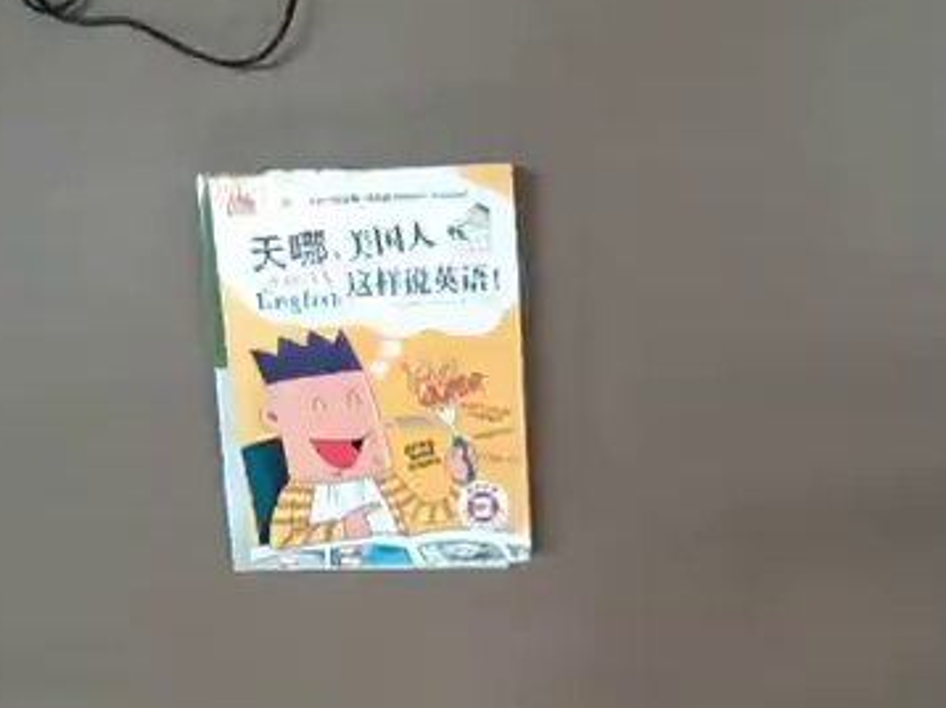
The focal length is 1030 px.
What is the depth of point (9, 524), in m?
0.643
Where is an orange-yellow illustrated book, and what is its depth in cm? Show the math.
Position in the image: (371, 363)
Edges: (357, 169), (378, 565)
Apparent size = √((378 - 357)² + (565 - 169)²) = 397 px
Actual size ≈ 23.0 cm
Depth = focal length × actual size / apparent size = 1030 × 23.0 / 397 = 59.7 cm
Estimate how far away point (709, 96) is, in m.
0.588
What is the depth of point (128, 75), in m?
0.587
